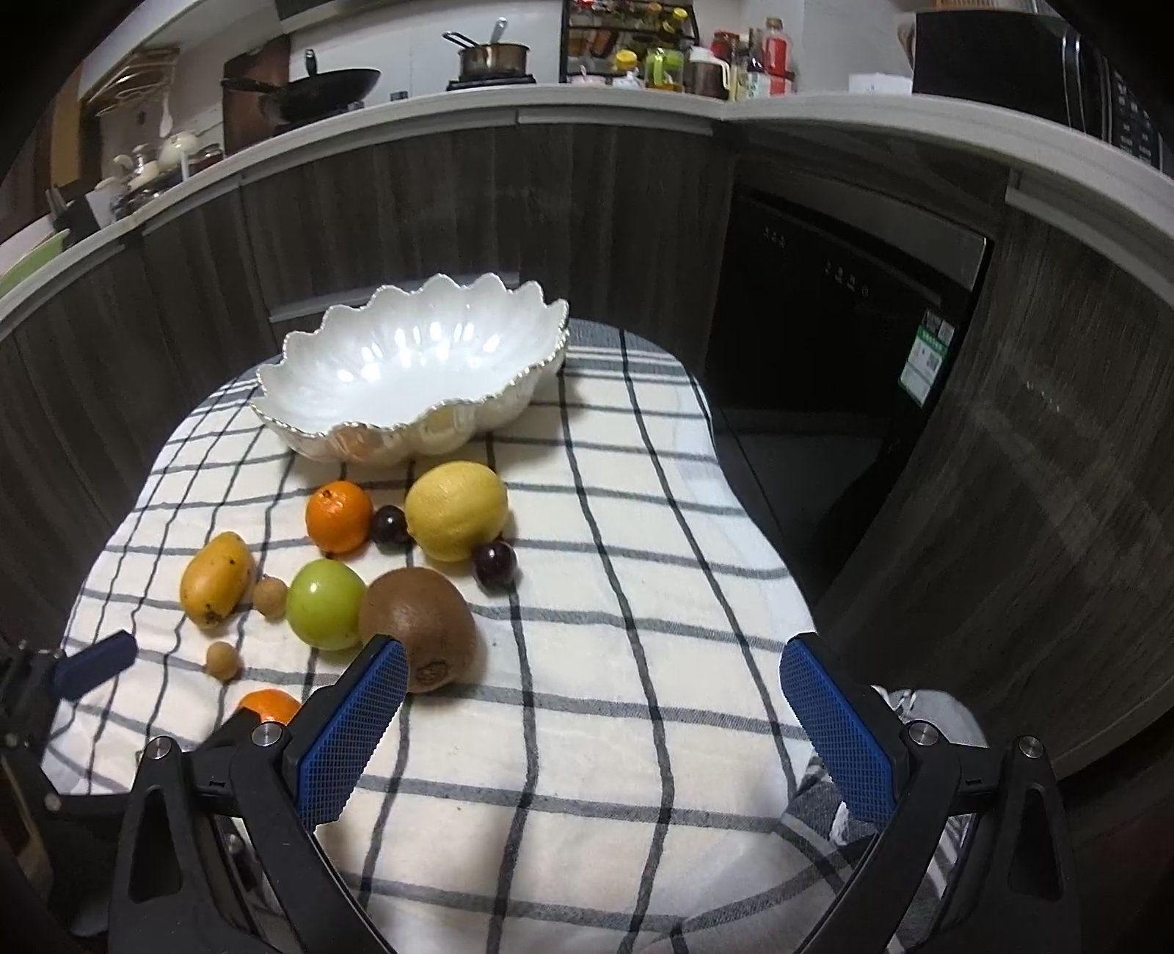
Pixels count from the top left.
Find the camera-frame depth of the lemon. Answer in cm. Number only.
23.5
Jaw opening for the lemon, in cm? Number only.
5.9
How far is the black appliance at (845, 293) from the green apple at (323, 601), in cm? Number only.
57.1
